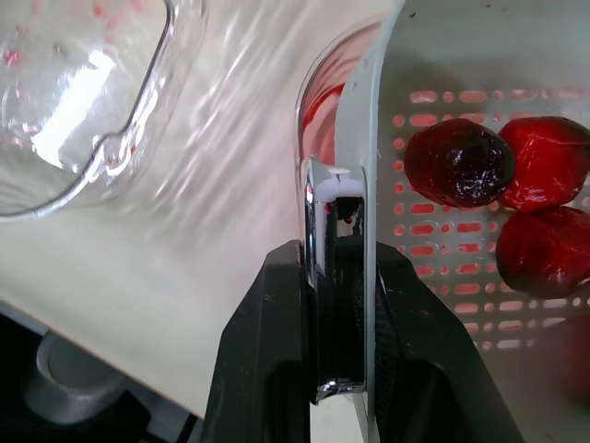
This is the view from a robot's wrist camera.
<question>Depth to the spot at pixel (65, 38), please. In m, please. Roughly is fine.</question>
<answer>0.19</answer>
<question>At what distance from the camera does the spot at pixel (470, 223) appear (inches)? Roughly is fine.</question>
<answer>6</answer>
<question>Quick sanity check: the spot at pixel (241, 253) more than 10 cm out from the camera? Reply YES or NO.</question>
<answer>YES</answer>
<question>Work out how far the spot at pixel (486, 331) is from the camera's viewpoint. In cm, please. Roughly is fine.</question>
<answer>15</answer>
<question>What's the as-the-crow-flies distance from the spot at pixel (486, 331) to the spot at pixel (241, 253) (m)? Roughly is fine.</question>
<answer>0.13</answer>
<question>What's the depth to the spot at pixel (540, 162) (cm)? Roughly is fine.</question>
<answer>12</answer>
